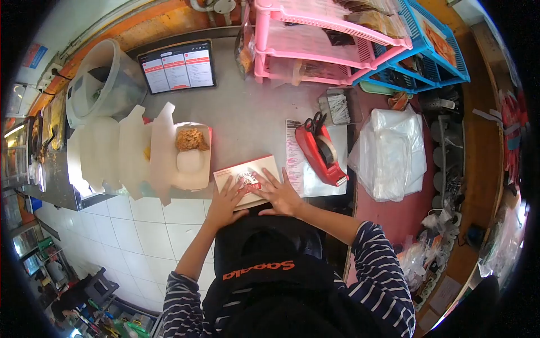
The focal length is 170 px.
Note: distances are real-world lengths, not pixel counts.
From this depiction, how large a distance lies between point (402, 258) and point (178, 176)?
3.029 feet

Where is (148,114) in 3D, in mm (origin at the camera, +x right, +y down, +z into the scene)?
(-411, -180, 476)

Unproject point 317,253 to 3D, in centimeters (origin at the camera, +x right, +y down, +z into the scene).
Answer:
(12.8, 22.0, 39.0)

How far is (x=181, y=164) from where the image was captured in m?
0.485

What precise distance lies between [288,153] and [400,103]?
480 mm

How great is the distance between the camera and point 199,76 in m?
0.453

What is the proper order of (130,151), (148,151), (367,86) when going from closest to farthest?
(130,151), (148,151), (367,86)

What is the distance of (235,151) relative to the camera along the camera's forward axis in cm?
54.1

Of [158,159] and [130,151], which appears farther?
[158,159]

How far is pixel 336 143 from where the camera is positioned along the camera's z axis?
0.570m

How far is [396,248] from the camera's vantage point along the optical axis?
542mm

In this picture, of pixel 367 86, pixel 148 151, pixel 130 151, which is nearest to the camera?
pixel 130 151

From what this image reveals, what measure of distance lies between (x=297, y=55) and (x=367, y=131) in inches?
14.00

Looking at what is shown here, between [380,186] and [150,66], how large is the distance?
2.841 ft

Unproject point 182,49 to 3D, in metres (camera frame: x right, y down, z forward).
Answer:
(-0.240, -0.331, 0.363)

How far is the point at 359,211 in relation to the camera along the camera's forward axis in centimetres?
55.6

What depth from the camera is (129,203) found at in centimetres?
124.4

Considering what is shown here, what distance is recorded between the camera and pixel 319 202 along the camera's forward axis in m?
1.163

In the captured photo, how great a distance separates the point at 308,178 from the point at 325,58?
415 mm

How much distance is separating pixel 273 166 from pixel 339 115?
289 mm

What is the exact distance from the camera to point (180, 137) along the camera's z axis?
46.5cm

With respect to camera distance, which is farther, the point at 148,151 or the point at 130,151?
the point at 148,151
